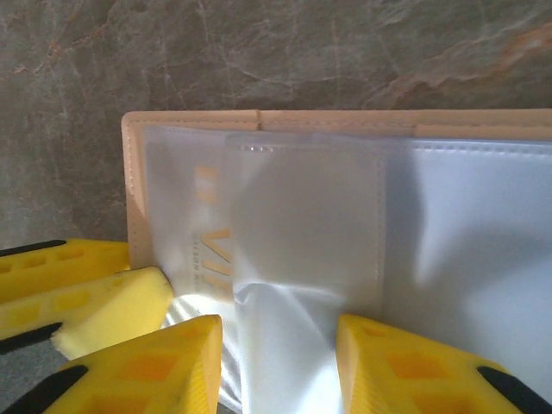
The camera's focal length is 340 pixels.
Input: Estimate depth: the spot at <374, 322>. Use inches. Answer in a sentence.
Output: The spot at <374, 322> lies at roughly 3.3 in from the camera.
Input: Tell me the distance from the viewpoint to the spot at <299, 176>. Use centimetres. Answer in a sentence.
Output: The spot at <299, 176> appears at a camera distance of 8.8 cm.
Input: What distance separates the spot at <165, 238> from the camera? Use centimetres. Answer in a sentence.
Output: Seen from the camera, the spot at <165, 238> lies at a depth of 12.0 cm.
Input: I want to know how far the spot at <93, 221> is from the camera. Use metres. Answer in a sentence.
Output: Looking through the camera, the spot at <93, 221> is about 0.165 m away.
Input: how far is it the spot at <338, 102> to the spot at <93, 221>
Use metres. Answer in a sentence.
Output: As the crow flies, the spot at <338, 102> to the spot at <93, 221> is 0.136 m.
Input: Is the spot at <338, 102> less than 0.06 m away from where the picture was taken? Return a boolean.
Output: False
